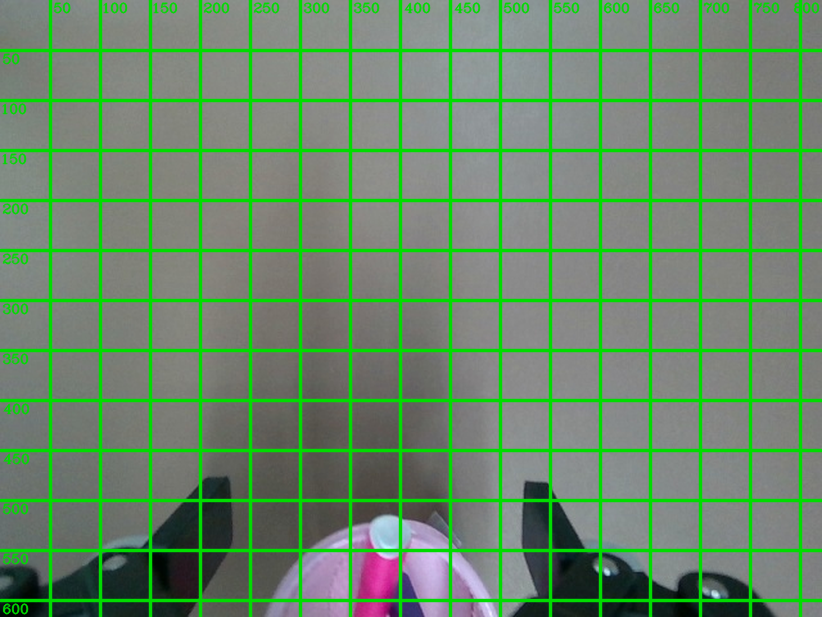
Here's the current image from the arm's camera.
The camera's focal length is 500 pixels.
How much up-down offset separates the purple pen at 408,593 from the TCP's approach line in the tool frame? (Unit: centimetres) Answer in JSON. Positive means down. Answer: {"down_cm": 5.4}
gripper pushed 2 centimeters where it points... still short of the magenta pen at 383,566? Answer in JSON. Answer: {"answer": false}
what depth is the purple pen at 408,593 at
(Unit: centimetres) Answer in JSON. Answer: {"answer_cm": 19.4}
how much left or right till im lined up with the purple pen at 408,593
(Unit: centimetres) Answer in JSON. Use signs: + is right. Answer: {"right_cm": 0.9}
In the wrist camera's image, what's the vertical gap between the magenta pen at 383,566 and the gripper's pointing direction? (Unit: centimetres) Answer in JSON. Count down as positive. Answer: {"down_cm": 3.3}
